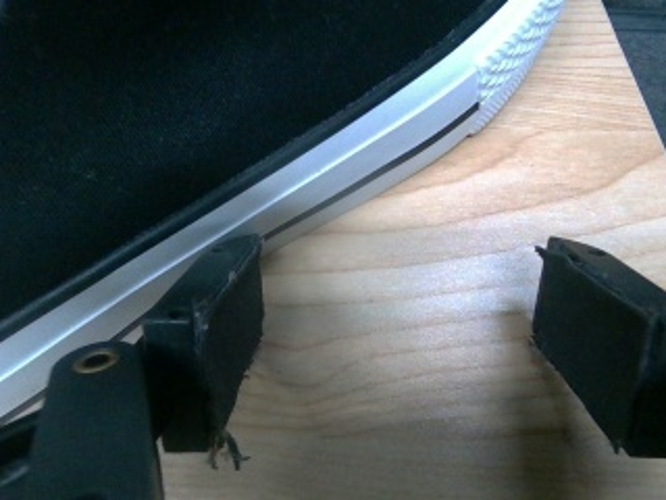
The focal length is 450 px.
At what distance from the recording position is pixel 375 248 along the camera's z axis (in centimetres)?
11.6

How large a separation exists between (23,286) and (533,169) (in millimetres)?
124

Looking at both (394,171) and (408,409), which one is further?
(394,171)

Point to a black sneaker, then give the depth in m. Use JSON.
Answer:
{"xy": [144, 134], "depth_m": 0.080}

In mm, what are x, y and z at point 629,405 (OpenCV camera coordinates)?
(44, 23, 64)

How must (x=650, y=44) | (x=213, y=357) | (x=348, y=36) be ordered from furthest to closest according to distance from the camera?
(x=650, y=44), (x=348, y=36), (x=213, y=357)

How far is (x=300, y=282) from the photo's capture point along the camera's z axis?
11.3 cm

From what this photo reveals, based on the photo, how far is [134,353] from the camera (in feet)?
0.218

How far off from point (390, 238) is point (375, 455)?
0.052 m

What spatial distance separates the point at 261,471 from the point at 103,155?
6.7cm

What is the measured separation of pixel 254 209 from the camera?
10.0cm

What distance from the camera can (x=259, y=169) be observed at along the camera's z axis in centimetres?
9.7

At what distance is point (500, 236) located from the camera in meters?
0.116

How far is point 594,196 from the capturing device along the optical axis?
0.121m

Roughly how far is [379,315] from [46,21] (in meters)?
0.081

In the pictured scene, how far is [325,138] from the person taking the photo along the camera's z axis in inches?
3.94

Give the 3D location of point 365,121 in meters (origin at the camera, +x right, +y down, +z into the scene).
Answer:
(0.007, -0.029, 0.102)

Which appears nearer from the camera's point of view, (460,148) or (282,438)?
(282,438)
